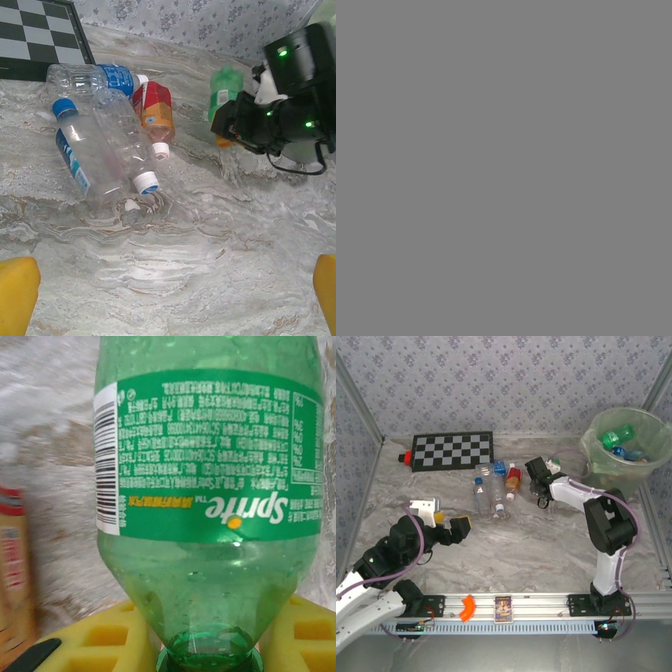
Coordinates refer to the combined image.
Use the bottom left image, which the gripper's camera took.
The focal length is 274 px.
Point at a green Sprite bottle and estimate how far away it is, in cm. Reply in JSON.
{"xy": [207, 476], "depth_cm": 5.6}
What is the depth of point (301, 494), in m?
0.07
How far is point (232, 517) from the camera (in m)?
0.06
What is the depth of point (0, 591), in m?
0.12
